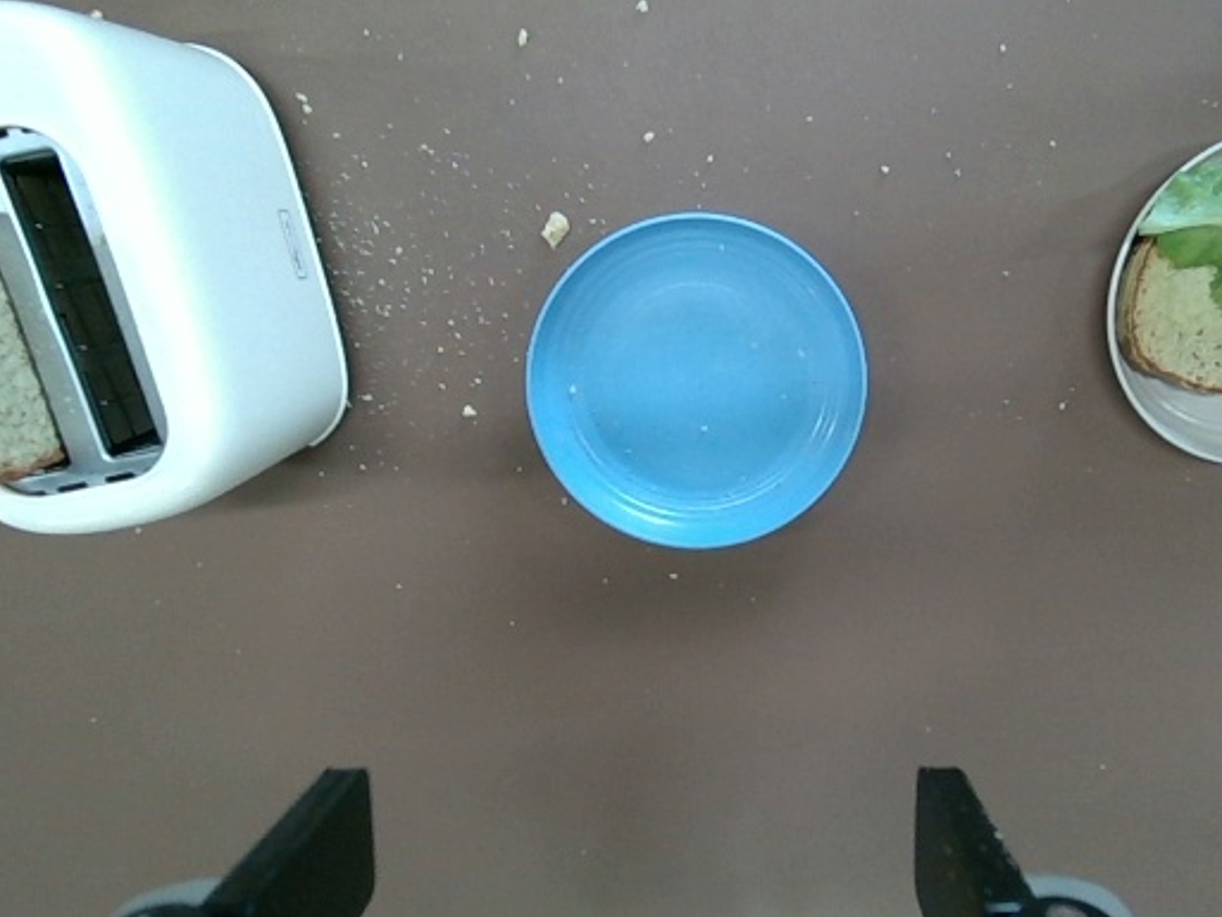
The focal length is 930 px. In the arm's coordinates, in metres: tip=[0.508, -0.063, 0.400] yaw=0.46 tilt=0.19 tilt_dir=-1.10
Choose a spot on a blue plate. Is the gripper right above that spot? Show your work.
Blue plate: at (694, 351)
Where the gripper would land: (685, 361)
Offset right in the picture ≈ 0.005 m
Offset up in the picture ≈ 0.006 m
Picture right, in the arm's axes = (cos(yaw), sin(yaw)) = (cos(0.46), sin(0.46)) = (0.896, 0.444)
Picture up, in the arm's axes = (-sin(yaw), cos(yaw)) = (-0.444, 0.896)
Move = offset right × picture right + offset up × picture up = 0.005 × (0.896, 0.444) + 0.006 × (-0.444, 0.896) = (0.002, 0.008) m
Target = tip + move = (0.508, -0.063) + (0.002, 0.008) = (0.510, -0.055) m
Length of the move = √(0.002² + 0.008²) = 0.008 m
Lined up (within 0.02 m)? 0.008 < 0.02, so yes
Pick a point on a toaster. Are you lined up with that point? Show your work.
Toaster: at (117, 160)
Where the gripper would land: (685, 361)
Offset right in the picture ≈ -0.225 m
Offset up in the picture ≈ 0.117 m
Picture right, in the arm's axes = (cos(yaw), sin(yaw)) = (cos(0.46), sin(0.46)) = (0.896, 0.444)
Picture up, in the arm's axes = (-sin(yaw), cos(yaw)) = (-0.444, 0.896)
Move = offset right × picture right + offset up × picture up = -0.225 × (0.896, 0.444) + 0.117 × (-0.444, 0.896) = (-0.254, 0.005) m
Target = tip + move = (0.508, -0.063) + (-0.254, 0.005) = (0.254, -0.058) m
Length of the move = √((-0.254)² + 0.005²) = 0.254 m
Lined up (within 0.02 m)? 0.254 ≥ 0.02, so no
